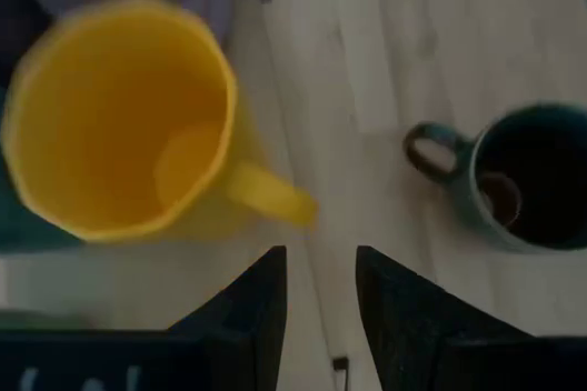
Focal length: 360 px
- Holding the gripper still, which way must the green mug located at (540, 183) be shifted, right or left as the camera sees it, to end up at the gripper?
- Left
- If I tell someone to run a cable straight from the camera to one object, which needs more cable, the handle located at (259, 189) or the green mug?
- The green mug
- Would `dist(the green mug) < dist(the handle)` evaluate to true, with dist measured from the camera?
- No
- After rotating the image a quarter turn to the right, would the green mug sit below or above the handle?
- Below
